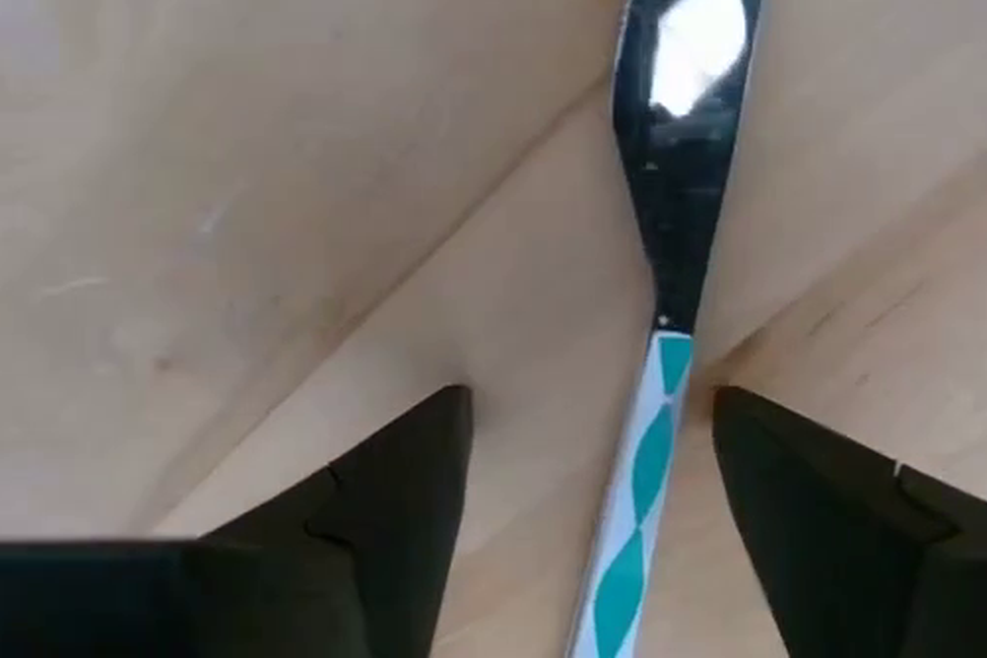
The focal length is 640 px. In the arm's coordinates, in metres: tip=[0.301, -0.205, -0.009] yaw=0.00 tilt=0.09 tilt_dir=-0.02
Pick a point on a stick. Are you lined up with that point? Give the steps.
Stick: at (641, 481)
Where the gripper would land: (595, 419)
Gap right in the image ≈ 0.007 m
Gap up in the image ≈ -0.009 m
Image right, in the arm's axes = (cos(yaw), sin(yaw)) = (cos(0.00), sin(0.00)) = (1.000, 0.000)
Image up, in the arm's axes = (-sin(yaw), cos(yaw)) = (0.000, 1.000)
Move = gap right × image right + gap up × image up = 0.007 × (1.000, 0.000) + (-0.009) × (0.000, 1.000) = (0.007, -0.009) m
Target = tip + move = (0.301, -0.205) + (0.007, -0.009) = (0.308, -0.214) m
Length of the move = √(0.007² + (-0.009)²) = 0.011 m
Lined up (within 0.02 m)? 0.011 < 0.02, so yes
